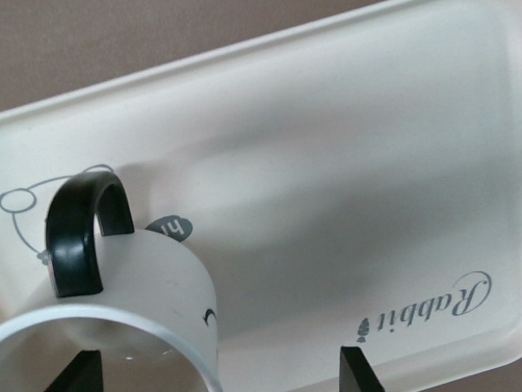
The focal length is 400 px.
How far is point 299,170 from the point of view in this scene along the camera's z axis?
8.22 inches

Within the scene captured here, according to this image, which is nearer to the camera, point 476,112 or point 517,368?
point 476,112

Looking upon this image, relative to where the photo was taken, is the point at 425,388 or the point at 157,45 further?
the point at 425,388

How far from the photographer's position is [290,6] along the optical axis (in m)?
0.188

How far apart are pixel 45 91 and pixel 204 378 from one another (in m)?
0.147

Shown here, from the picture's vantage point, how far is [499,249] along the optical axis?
0.236m

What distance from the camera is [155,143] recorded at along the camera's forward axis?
19.7cm

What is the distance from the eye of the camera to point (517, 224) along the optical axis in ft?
0.762

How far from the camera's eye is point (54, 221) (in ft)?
0.442

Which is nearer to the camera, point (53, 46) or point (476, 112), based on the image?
point (53, 46)

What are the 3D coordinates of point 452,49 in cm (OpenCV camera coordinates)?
(9.4, -7.2, 20.0)

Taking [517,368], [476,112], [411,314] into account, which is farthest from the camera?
[517,368]

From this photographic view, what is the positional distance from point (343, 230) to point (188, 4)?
0.137 meters

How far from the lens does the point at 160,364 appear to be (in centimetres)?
21.8

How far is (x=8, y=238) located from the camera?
201mm

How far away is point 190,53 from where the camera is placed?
18.9 cm

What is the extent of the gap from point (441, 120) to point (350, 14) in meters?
0.071

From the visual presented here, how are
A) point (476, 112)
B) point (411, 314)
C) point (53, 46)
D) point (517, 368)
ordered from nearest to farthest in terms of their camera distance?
point (53, 46), point (476, 112), point (411, 314), point (517, 368)

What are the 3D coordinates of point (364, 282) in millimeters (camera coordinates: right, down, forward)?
(59, 50, 233)

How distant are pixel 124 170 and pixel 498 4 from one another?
7.74 inches

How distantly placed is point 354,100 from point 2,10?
16.6cm

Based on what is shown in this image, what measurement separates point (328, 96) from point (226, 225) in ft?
0.274

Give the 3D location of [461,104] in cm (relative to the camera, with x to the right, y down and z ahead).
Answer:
(10.2, -4.7, 20.8)
